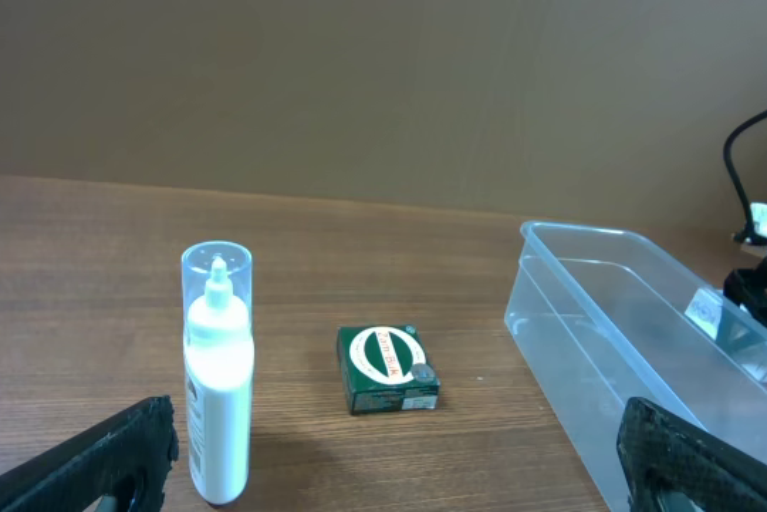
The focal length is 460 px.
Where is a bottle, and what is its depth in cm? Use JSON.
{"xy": [215, 260], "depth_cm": 20.4}
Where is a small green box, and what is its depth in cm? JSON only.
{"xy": [391, 383], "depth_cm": 31.5}
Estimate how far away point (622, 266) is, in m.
0.44
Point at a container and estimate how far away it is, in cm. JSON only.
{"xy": [612, 342], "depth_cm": 27.1}
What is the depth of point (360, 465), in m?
0.28
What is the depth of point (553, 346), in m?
0.36
